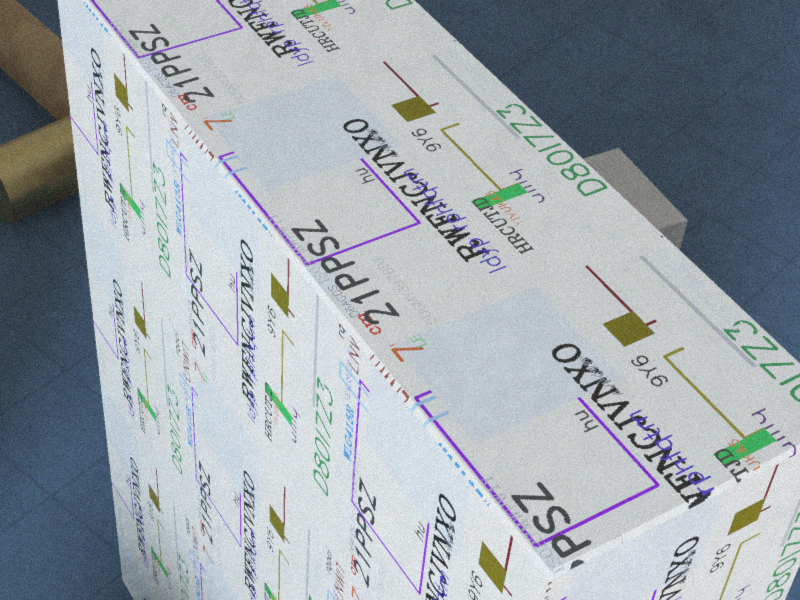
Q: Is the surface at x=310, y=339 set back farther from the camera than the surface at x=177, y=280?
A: No.
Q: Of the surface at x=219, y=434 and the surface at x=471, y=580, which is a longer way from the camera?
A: I'd go with the surface at x=219, y=434.
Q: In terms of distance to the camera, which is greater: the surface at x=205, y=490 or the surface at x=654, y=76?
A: the surface at x=654, y=76
